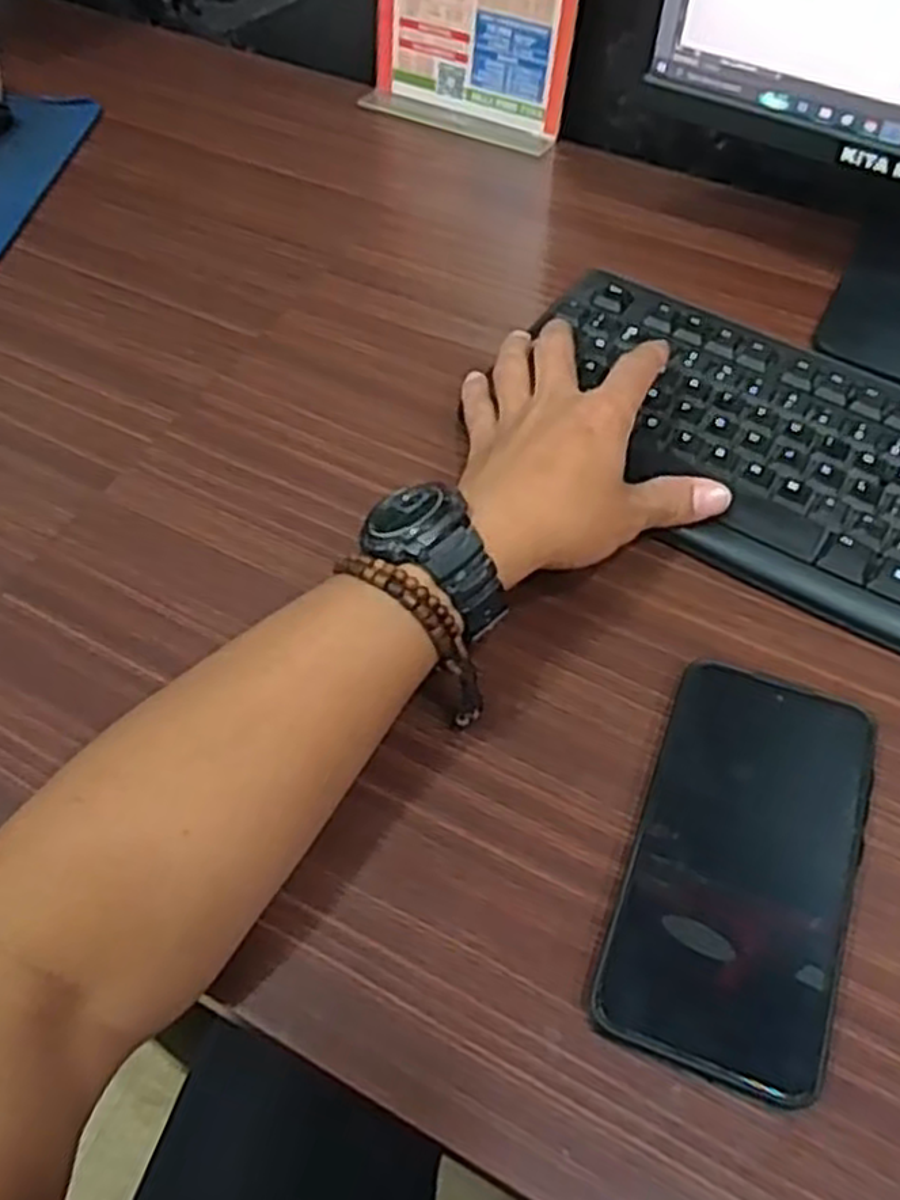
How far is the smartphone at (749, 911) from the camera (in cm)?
36.7
